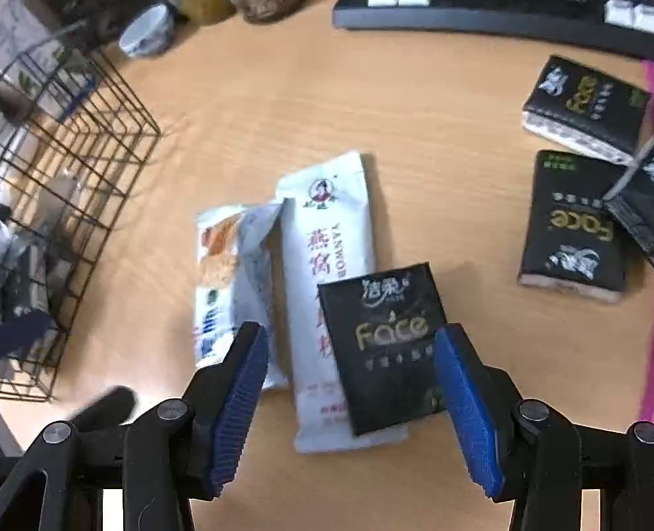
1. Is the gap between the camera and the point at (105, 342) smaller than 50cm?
Yes.
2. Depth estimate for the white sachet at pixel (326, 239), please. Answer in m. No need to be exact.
Estimated at 0.20m.
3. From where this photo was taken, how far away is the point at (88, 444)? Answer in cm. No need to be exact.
It's about 7cm away.
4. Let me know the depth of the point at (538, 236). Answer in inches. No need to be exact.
6in.
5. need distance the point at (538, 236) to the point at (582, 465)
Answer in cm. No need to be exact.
Somewhere around 11cm.
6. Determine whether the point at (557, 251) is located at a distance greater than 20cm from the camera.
No.
